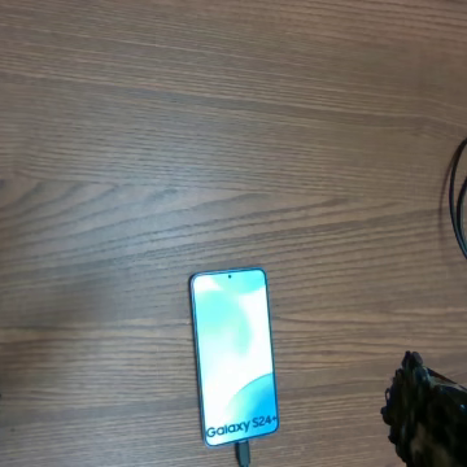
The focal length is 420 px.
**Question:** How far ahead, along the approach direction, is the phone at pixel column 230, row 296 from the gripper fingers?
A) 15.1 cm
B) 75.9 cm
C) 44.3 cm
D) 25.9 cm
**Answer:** D

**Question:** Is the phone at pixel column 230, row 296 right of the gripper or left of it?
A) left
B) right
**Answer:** B

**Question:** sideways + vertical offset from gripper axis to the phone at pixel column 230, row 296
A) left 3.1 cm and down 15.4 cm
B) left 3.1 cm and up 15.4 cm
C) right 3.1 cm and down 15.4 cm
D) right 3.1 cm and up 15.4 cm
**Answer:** C

